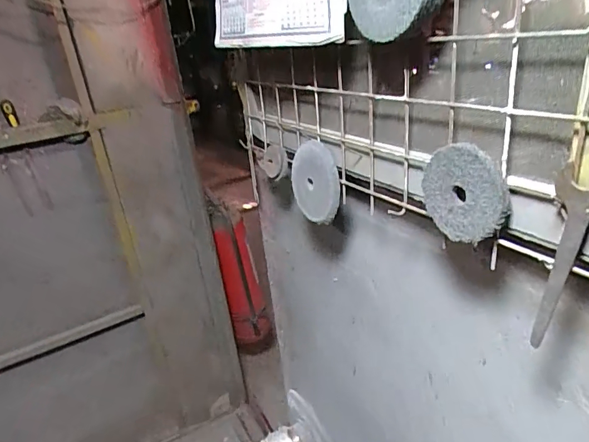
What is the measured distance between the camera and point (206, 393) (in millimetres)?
1486

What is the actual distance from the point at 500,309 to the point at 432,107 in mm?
231

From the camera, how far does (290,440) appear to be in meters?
0.652

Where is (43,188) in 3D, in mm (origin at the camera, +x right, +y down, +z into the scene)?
(-662, -86, 1152)

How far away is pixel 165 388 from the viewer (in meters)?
1.449

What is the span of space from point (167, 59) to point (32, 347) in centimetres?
87.7

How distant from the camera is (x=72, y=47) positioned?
107.6 centimetres

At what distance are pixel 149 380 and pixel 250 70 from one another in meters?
1.107

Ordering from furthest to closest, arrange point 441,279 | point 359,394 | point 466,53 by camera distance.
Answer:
point 359,394 → point 441,279 → point 466,53

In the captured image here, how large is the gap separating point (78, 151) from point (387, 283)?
36.30 inches

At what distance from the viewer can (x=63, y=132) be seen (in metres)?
1.105

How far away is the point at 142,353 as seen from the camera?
141.7cm

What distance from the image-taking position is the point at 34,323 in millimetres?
1199

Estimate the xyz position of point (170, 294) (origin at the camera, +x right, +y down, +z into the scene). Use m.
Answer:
(-0.391, 0.231, 1.379)

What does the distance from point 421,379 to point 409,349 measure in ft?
0.150

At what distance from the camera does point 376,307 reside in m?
0.675

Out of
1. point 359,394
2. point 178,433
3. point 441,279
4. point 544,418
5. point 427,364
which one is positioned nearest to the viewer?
point 544,418

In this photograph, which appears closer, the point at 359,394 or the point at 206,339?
the point at 359,394

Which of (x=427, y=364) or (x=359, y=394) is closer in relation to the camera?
(x=427, y=364)

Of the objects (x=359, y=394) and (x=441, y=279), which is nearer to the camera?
(x=441, y=279)

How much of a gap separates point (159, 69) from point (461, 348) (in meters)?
1.042

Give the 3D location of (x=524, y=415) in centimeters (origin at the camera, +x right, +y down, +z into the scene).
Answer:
(25.5, 21.6, 48.6)

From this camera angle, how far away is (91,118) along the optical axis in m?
1.128
